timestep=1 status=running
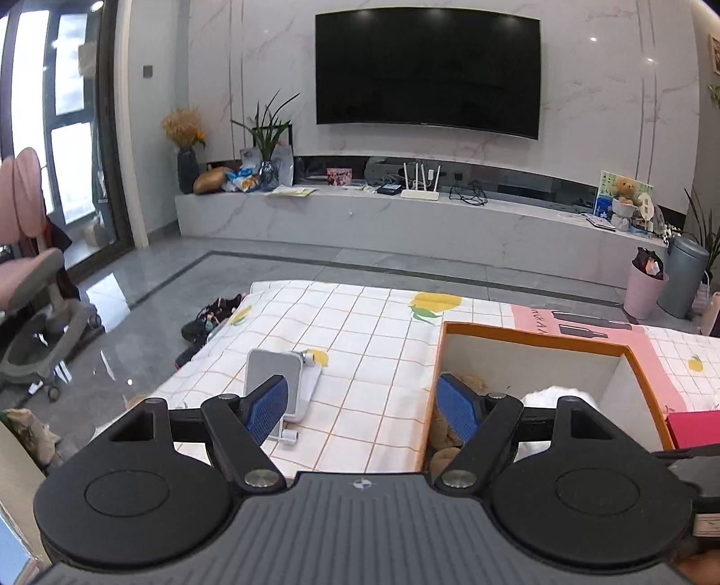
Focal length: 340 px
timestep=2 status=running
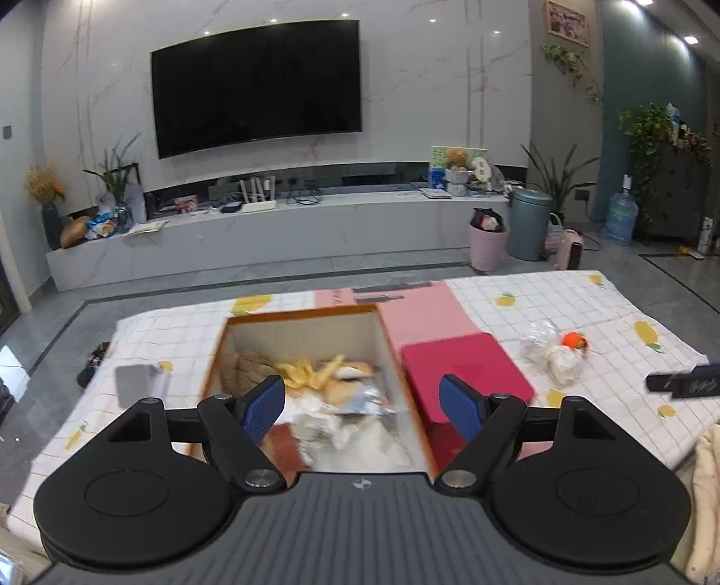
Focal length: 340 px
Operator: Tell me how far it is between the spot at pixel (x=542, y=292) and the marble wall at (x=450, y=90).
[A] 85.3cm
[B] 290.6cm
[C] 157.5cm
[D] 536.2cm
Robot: [C] 157.5cm
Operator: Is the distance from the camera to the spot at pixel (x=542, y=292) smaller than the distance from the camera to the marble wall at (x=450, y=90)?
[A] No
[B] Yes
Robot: [B] Yes
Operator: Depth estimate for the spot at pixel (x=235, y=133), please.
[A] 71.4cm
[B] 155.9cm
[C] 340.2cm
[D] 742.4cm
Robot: [B] 155.9cm
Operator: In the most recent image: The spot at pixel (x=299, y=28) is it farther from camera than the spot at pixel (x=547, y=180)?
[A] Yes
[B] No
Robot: [B] No
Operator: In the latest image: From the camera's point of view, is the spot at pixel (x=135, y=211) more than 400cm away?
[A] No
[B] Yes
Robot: [A] No
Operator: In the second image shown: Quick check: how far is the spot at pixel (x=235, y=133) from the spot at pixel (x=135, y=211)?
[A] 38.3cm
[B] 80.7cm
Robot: [B] 80.7cm
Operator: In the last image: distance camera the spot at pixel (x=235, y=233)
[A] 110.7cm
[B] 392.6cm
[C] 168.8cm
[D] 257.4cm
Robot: [C] 168.8cm
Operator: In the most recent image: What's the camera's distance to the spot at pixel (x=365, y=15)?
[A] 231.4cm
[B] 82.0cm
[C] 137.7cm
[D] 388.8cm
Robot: [C] 137.7cm
